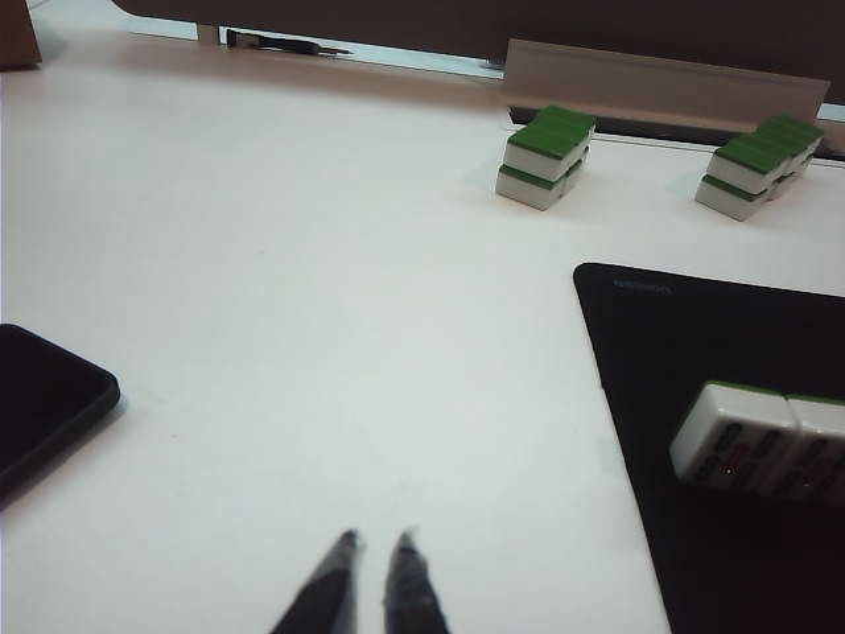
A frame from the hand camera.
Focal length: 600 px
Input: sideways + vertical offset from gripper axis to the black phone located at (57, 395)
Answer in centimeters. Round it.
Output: left 15, down 7
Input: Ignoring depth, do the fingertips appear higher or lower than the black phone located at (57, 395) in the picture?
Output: lower
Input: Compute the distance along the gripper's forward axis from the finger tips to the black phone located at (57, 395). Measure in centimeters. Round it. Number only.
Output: 14
